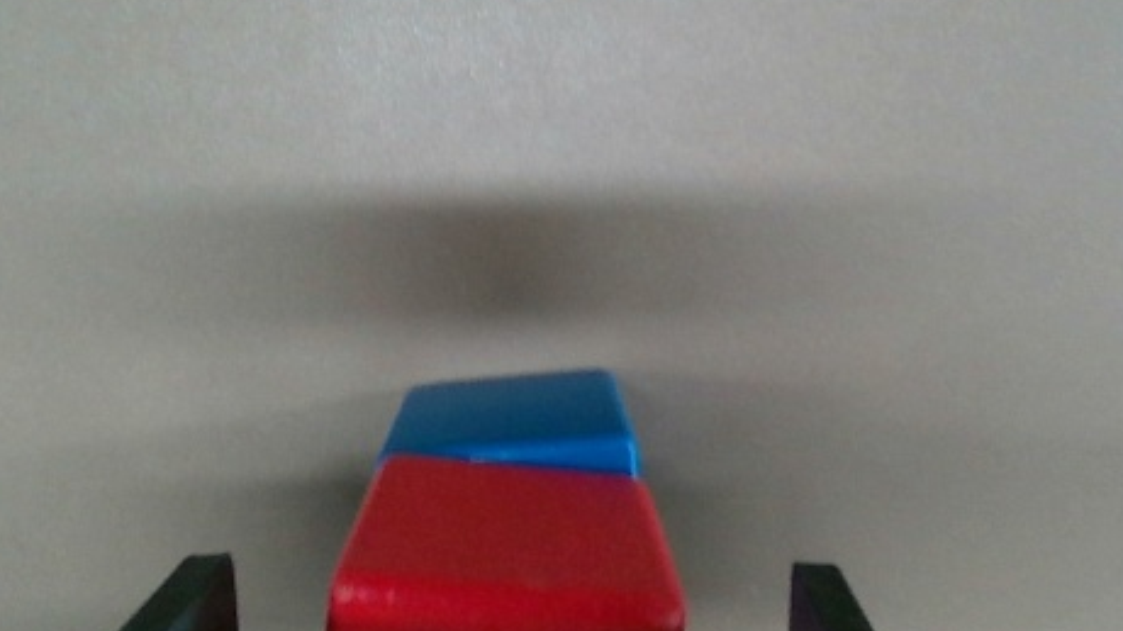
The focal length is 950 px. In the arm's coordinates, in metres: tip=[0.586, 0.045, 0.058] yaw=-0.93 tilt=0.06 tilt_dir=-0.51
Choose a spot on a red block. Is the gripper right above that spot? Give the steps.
Red block: pixel (505, 602)
Going straight down, the gripper lands at: (521, 583)
Offset right in the picture ≈ -0.002 m
Offset up in the picture ≈ 0.014 m, ignoring height (the point only appears below the landing spot because of the viewpoint)
Picture right, in the arm's axes = (cos(yaw), sin(yaw)) = (cos(-0.93), sin(-0.93)) = (0.598, -0.802)
Picture up, in the arm's axes = (-sin(yaw), cos(yaw)) = (0.802, 0.598)
Move = offset right × picture right + offset up × picture up = -0.002 × (0.598, -0.802) + 0.014 × (0.802, 0.598) = (0.010, 0.010) m
New position = tip + move = (0.586, 0.045) + (0.010, 0.010) = (0.596, 0.055) m
Distance to move = √(0.010² + 0.010²) = 0.014 m
Lined up (within 0.02 m)? 0.014 < 0.02, so yes
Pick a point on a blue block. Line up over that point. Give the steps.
Blue block: pixel (542, 420)
Going straight down, the gripper lands at: (521, 583)
Offset right in the picture ≈ 0.004 m
Offset up in the picture ≈ 0.021 m
Picture right, in the arm's axes = (cos(yaw), sin(yaw)) = (cos(-0.93), sin(-0.93)) = (0.598, -0.802)
Picture up, in the arm's axes = (-sin(yaw), cos(yaw)) = (0.802, 0.598)
Move = offset right × picture right + offset up × picture up = 0.004 × (0.598, -0.802) + 0.021 × (0.802, 0.598) = (0.019, 0.009) m
New position = tip + move = (0.586, 0.045) + (0.019, 0.009) = (0.605, 0.054) m
Distance to move = √(0.019² + 0.009²) = 0.021 m
Lined up before the move (within 0.02 m)? 0.021 ≥ 0.02, so no
